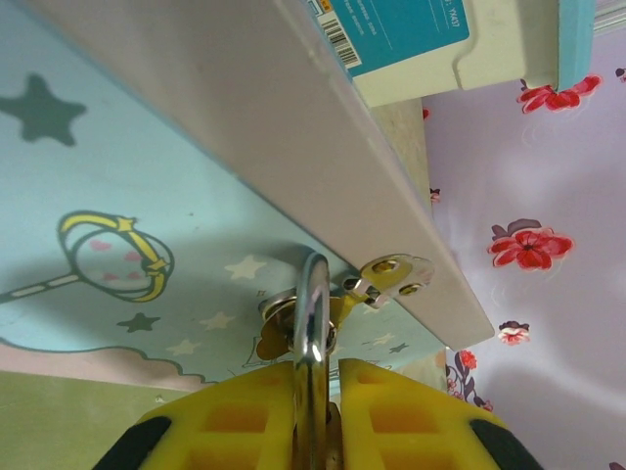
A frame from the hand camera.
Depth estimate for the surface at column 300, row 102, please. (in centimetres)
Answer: Approximately 4.7 centimetres.
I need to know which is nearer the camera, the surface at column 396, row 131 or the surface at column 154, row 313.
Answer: I'd say the surface at column 154, row 313.
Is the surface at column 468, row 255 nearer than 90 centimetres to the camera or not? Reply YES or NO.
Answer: YES.
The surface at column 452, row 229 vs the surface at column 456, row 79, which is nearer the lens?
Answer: The surface at column 456, row 79 sits closer.
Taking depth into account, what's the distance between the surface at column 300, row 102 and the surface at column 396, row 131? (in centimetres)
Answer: About 50.2 centimetres.
